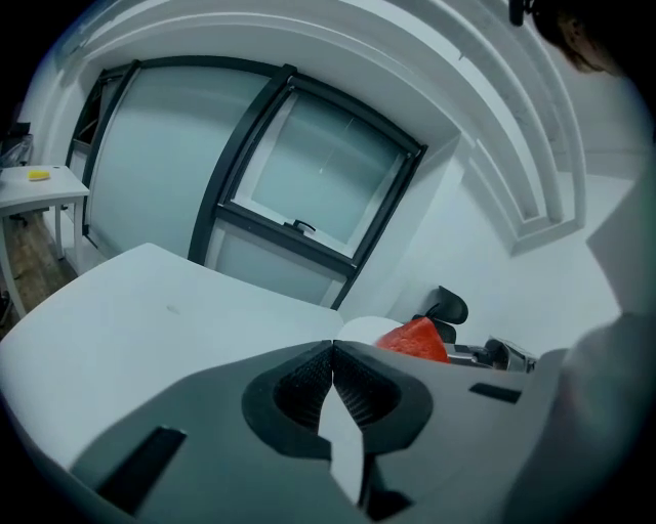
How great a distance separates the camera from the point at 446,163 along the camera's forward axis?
512 millimetres

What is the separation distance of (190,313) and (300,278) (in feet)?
2.180

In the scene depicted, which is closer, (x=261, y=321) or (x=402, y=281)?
(x=261, y=321)

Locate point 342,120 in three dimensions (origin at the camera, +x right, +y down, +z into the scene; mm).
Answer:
(74, -774, 663)

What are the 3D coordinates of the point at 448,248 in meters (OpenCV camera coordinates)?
(0.576, -0.069, 0.639)

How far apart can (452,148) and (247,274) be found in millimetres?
1268

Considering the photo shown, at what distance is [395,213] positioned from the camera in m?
0.770

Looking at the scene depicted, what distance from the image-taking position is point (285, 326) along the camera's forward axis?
0.419 meters

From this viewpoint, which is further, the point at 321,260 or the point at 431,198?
the point at 321,260

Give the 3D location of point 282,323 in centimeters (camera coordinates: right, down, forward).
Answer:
(-13.7, 18.1, 42.6)

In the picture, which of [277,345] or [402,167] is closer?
[277,345]

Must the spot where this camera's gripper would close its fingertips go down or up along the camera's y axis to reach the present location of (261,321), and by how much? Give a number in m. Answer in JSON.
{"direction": "down", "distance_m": 0.111}

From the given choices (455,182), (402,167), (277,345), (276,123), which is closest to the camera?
(277,345)

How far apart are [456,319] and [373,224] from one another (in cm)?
71.4

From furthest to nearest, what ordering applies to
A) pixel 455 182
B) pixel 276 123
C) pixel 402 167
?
pixel 402 167
pixel 276 123
pixel 455 182

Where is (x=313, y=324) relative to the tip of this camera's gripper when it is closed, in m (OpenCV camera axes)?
(-0.061, 0.156, 0.382)

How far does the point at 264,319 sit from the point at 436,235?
2.347ft

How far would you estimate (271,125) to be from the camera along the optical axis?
0.628m

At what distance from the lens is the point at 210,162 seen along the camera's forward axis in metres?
0.626

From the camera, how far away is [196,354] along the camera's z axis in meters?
0.211

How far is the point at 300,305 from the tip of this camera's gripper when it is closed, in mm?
475

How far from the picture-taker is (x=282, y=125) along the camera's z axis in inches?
25.23

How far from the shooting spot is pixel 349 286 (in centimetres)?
89.8

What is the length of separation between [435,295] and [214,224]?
4.108 feet

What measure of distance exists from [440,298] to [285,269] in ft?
2.897

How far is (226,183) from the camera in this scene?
643 millimetres

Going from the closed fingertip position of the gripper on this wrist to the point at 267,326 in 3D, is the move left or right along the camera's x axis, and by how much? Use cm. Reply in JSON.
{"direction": "left", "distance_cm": 17.5}
